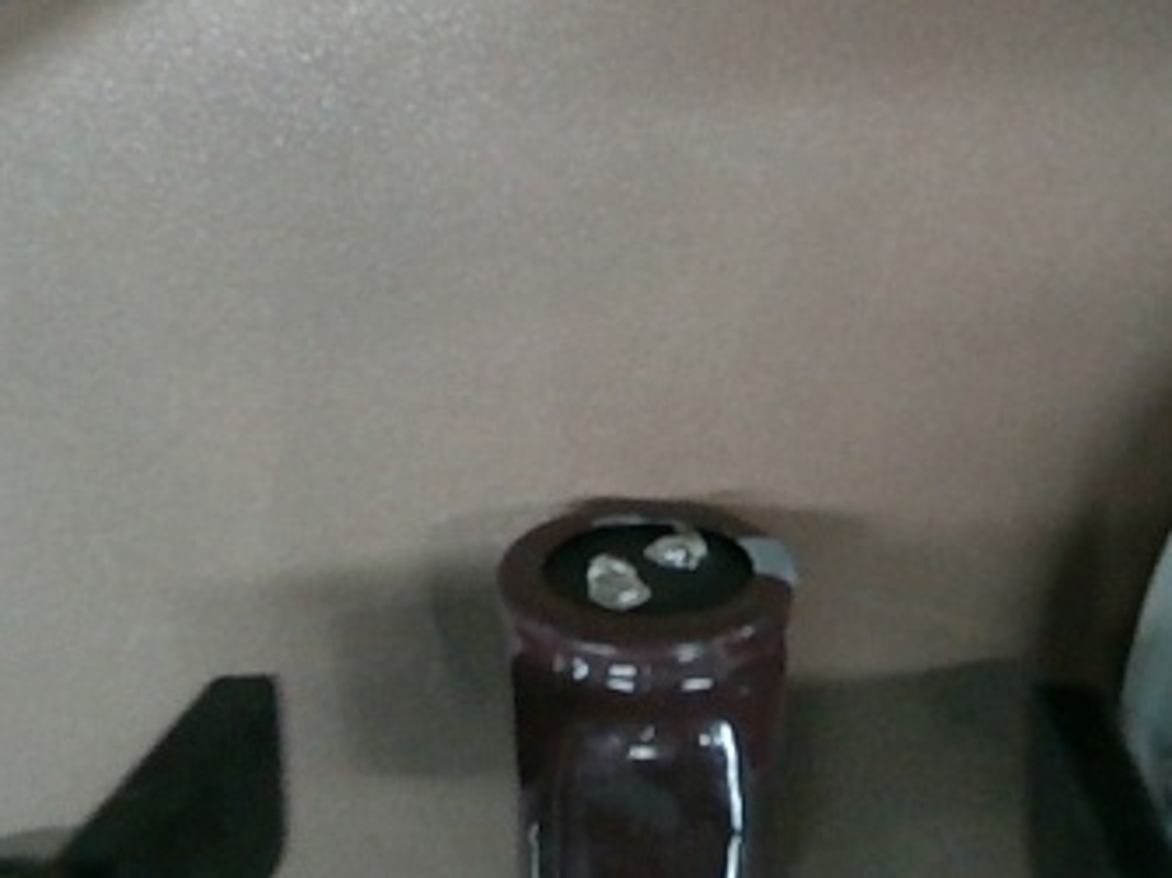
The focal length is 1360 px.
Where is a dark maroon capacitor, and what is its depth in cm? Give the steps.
Pixel: (645, 799)
Endpoints: (519, 788), (774, 788)
Size in the image = 774 - 519 = 255 px
Physical size ≈ 2.5 cm
Depth = focal length · physical size / size in the image = 1360 · 2.5 / 255 = 13.3 cm
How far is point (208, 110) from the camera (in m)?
0.144
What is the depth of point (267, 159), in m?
0.145
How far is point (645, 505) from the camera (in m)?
0.149
